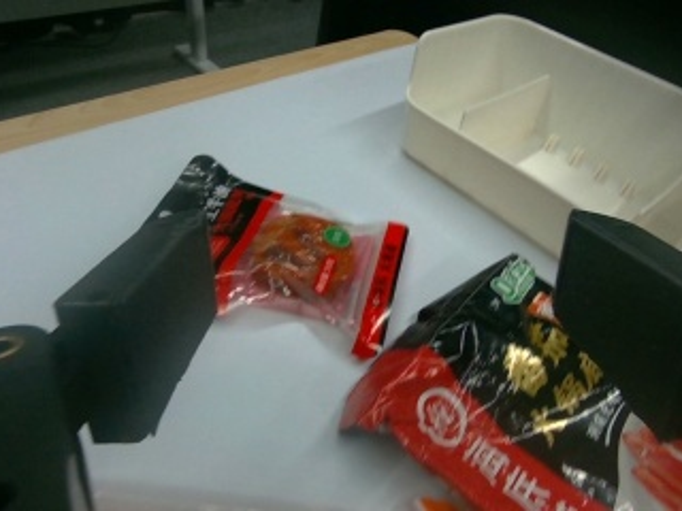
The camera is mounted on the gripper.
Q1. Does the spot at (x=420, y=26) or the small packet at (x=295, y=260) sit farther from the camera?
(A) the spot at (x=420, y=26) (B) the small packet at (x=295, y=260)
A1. (A)

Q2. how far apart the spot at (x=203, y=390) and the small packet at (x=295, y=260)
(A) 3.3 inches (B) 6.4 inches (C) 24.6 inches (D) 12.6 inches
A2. (A)

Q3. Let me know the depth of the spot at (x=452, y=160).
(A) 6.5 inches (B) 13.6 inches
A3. (B)

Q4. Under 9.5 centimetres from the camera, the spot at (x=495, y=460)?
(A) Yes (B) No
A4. (B)

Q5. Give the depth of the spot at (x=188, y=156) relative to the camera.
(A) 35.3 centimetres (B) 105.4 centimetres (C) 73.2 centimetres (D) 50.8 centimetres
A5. (A)

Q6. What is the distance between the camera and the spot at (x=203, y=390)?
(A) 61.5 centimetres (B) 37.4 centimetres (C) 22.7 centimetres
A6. (C)

